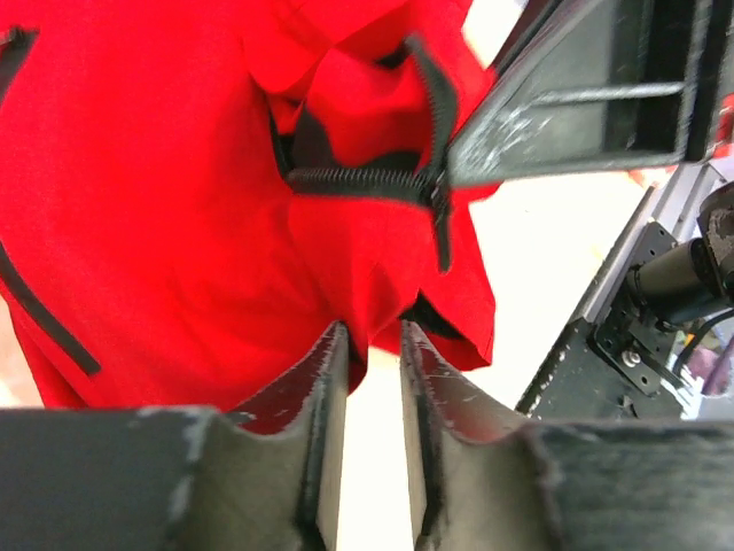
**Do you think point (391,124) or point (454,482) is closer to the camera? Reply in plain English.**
Weighing point (391,124) against point (454,482) for camera distance, the nearer is point (454,482).

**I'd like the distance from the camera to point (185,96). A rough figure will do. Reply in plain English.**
Point (185,96) is at a depth of 225 mm.

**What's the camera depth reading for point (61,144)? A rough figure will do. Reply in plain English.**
Judging by eye, point (61,144) is 194 mm from the camera.

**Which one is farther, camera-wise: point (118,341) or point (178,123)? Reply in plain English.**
Given point (118,341) and point (178,123), the farther one from the lens is point (178,123).

